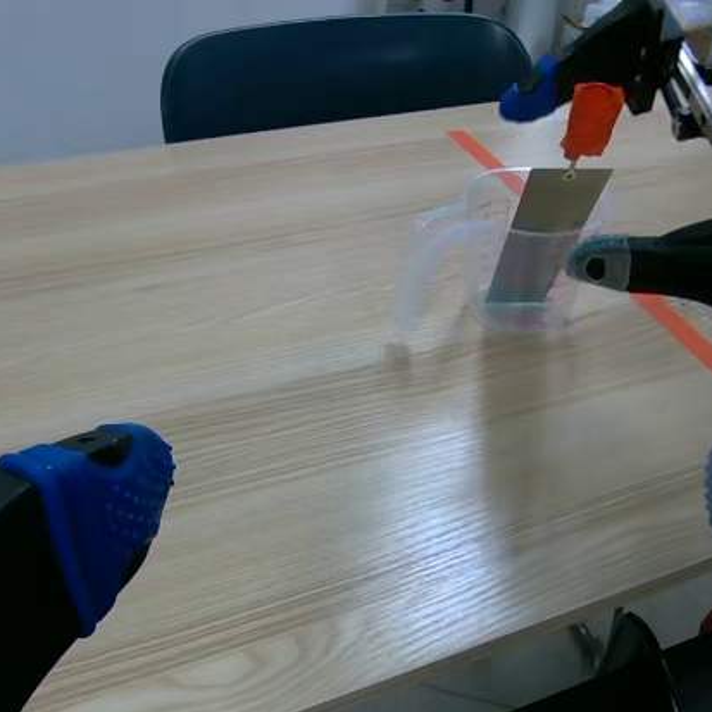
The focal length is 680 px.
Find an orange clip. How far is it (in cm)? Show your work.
Location: (590, 118)
Edge pixels: (568, 120), (613, 131)
Span in pixels = sqrt((613 - 568)^2 + (131 - 120)^2) = 46 px
Actual span ≈ 2.2 cm
Distance from the camera = focal length * actual span / span in pixels = 680 * 2.2 / 46 = 32.5 cm
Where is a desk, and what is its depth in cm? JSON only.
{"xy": [261, 399], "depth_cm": 41.7}
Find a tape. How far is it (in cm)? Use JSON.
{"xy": [692, 345], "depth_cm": 46.3}
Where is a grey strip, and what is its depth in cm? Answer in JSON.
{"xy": [540, 233], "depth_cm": 39.6}
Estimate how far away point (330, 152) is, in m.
0.672
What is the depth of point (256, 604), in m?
0.317
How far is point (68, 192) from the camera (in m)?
0.601
